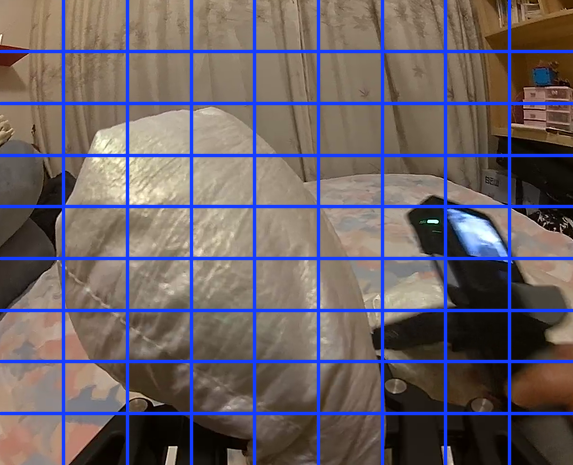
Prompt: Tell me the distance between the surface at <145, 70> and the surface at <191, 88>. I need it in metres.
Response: Approximately 0.34 metres.

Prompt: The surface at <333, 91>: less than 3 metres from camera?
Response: Yep.

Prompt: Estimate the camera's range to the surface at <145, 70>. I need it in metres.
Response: Approximately 1.38 metres.

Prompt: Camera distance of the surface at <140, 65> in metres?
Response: Approximately 1.37 metres.

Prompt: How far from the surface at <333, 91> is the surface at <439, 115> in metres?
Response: Approximately 0.62 metres.

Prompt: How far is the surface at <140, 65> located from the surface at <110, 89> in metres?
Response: Approximately 0.24 metres.

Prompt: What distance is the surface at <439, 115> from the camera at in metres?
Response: Approximately 1.42 metres.

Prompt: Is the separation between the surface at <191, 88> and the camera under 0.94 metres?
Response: Nope.

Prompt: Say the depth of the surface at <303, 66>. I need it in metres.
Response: Approximately 1.39 metres.

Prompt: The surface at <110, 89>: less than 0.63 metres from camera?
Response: Nope.

